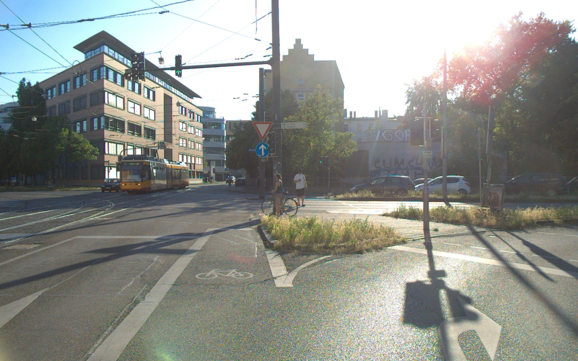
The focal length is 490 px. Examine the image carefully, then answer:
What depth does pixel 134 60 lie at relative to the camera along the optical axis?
2122cm

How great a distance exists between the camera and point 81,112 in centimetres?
7952

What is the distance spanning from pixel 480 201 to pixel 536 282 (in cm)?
1204

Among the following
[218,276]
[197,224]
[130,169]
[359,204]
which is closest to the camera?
[218,276]

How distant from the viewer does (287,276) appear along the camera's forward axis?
7292 mm

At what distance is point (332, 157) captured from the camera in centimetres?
4790

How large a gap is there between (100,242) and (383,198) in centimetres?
1952

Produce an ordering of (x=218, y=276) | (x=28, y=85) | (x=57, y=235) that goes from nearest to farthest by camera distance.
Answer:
(x=218, y=276)
(x=57, y=235)
(x=28, y=85)

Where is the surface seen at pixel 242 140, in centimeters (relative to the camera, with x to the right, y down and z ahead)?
(-505, -420, 5407)

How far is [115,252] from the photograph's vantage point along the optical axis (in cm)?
938

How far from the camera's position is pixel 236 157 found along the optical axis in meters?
54.5

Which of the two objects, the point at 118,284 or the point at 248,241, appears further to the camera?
the point at 248,241

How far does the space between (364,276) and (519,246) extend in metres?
5.16

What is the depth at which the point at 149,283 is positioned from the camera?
6.79 meters

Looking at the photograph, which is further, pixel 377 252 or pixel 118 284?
pixel 377 252

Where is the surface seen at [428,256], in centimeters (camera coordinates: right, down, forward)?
(264, 137, 934)

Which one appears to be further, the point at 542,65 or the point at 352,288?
the point at 542,65

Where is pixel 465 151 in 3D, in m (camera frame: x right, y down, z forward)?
(15.14, -2.37, 42.31)

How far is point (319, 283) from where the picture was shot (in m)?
6.78

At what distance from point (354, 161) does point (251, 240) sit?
48.9 metres

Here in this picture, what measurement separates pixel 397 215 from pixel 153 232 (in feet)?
31.3

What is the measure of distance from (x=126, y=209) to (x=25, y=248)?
41.7 ft

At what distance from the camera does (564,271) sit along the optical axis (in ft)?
25.9
